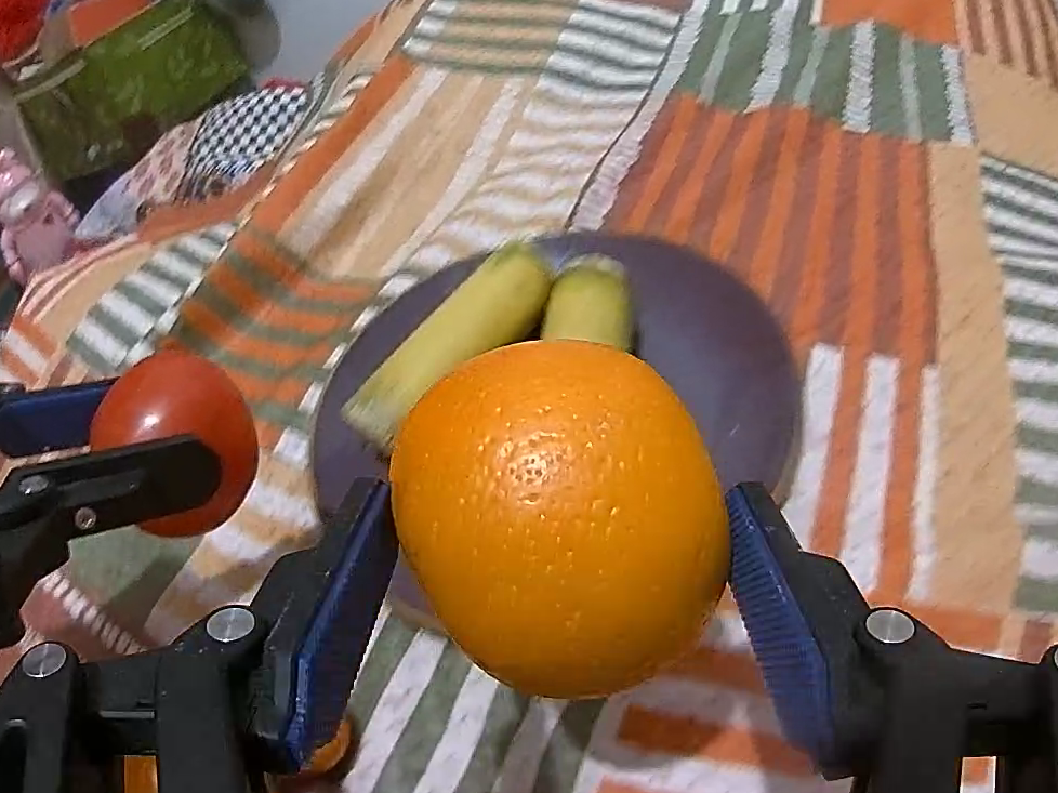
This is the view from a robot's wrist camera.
If you widened the canvas to add room next to the red tomato seen at [173, 393] on the side away from the large orange seen at [558, 501], which edge would you extend, right or left?

left

Would pushing the large orange seen at [558, 501] away from the red tomato seen at [173, 393] send it rightward in this image?

yes

A person stands in front of the camera, facing it. Which of their hands, right or left, is nearer to the dark purple plate seen at [709, 334]?

left

